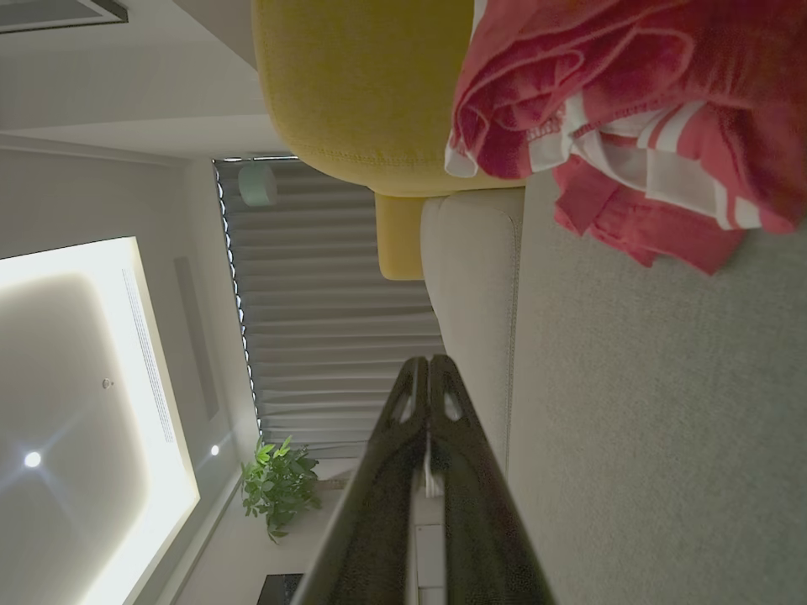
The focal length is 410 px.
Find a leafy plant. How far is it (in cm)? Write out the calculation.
Position in the image: (278, 486)
Opposite edges: (245, 510), (309, 458)
Apparent size = sqrt((309 - 245)^2 + (510 - 458)^2) = 82 px
Physical size: about 71.6 cm
Distance = focal length * physical size / apparent size = 410 * 71.6 / 82 = 358.0 cm
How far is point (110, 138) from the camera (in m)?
2.13
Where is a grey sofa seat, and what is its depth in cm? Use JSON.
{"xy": [727, 420], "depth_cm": 15.0}
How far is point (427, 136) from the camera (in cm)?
50.1
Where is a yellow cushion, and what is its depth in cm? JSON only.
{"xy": [357, 83], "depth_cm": 47.4}
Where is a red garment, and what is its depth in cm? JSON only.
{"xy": [642, 127], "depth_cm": 15.7}
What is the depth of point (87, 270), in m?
2.59
